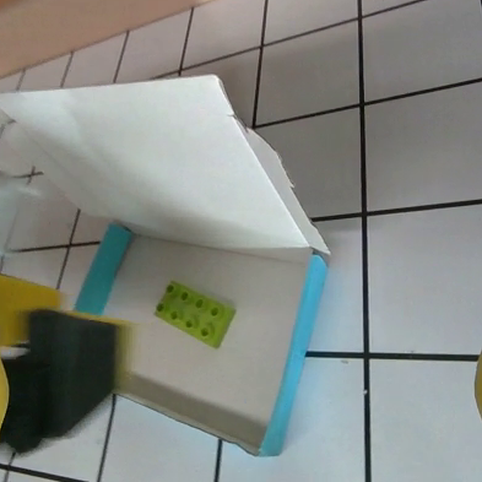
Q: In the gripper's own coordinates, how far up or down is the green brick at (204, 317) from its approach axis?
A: The up/down move of the end effector in its own frame that lines it up with the green brick at (204, 317) is 17.7 cm down.
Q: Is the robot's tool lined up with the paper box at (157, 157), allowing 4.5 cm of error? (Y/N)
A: N
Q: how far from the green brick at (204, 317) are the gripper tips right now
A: The fingertips are 28.4 cm from the green brick at (204, 317).
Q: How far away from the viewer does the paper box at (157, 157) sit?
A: Maybe 30.6 cm.
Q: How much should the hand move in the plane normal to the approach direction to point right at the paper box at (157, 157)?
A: The sideways and vertical offset from the gripper's axis to the paper box at (157, 157) is 4.6 cm left and 4.4 cm down.
